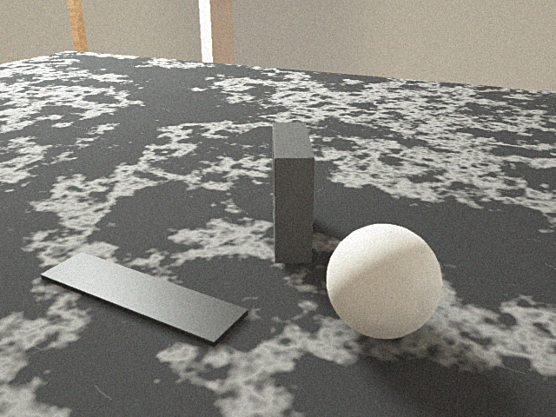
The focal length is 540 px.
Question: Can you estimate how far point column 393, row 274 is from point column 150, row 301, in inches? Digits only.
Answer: 5.1

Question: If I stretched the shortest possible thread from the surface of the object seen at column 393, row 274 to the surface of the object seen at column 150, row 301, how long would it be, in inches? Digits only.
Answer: 1.7

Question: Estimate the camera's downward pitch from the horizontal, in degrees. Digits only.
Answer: 25

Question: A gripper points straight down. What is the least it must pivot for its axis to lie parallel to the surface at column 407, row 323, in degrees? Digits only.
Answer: 13

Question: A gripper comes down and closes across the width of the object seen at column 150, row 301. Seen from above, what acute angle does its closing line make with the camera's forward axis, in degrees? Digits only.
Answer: 30

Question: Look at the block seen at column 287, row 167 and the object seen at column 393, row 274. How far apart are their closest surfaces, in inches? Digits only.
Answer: 1.7

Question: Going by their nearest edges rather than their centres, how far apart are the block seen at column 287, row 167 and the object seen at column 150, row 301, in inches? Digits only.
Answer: 2.0

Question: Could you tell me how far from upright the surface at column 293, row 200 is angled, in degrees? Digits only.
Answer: 0

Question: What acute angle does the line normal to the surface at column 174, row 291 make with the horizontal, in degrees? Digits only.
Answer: 90

